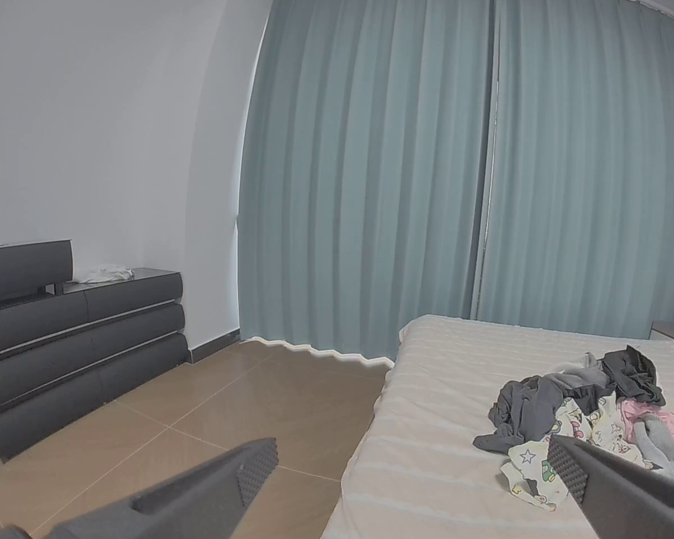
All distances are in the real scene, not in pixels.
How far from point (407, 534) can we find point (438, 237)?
152.6 centimetres

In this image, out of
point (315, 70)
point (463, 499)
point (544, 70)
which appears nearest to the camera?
point (463, 499)

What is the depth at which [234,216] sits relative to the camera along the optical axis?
6.672 ft

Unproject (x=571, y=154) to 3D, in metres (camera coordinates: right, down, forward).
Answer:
(1.326, -0.735, 1.288)

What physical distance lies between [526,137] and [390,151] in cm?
81.7

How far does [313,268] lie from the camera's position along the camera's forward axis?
191.9 cm

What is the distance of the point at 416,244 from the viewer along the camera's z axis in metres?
1.67

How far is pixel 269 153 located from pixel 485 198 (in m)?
1.43

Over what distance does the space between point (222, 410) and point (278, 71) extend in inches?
83.16

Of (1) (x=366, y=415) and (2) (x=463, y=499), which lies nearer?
(2) (x=463, y=499)

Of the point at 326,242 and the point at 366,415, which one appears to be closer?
the point at 366,415

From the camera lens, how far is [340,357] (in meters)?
1.91

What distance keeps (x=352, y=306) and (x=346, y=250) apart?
35.6cm

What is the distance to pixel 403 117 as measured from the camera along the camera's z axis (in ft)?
5.33

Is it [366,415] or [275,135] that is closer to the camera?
[366,415]

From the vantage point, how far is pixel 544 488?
0.991ft

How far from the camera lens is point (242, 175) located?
80.02 inches

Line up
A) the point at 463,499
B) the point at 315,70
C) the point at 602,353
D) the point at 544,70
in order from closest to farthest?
1. the point at 463,499
2. the point at 602,353
3. the point at 544,70
4. the point at 315,70

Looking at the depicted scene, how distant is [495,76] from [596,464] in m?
2.02

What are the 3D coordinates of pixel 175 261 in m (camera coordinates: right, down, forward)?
(-0.967, -0.058, 1.693)

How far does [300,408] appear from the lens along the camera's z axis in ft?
4.26

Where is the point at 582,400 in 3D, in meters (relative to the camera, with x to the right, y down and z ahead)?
(0.481, 0.262, 0.404)

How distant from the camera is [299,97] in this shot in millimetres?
1842
